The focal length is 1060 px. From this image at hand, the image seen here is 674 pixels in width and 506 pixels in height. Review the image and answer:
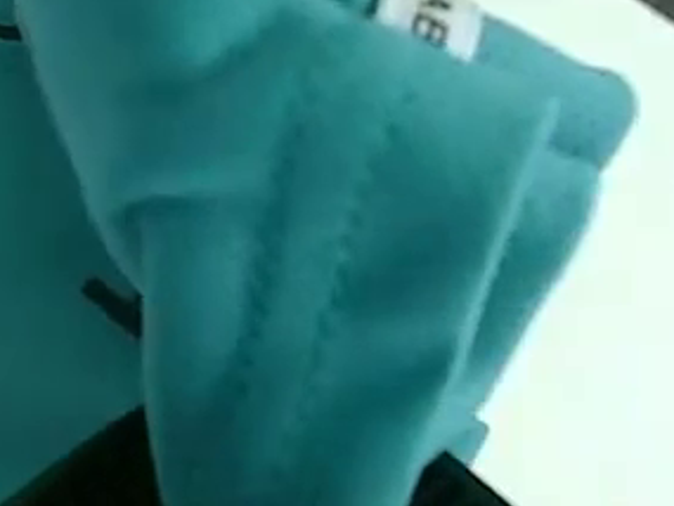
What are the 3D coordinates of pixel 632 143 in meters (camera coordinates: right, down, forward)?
(0.122, -0.046, 0.445)

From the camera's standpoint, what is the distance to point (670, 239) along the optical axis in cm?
44.6

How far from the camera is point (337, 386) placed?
0.347 feet

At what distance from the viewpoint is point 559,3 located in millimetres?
440

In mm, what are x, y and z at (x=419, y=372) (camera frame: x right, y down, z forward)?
(8, 12, 105)

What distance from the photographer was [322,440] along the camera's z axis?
4.17 inches

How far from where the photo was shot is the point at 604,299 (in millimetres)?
423

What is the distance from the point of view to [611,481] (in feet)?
1.339

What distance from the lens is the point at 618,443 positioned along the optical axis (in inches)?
16.26

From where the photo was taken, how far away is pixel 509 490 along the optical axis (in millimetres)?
384
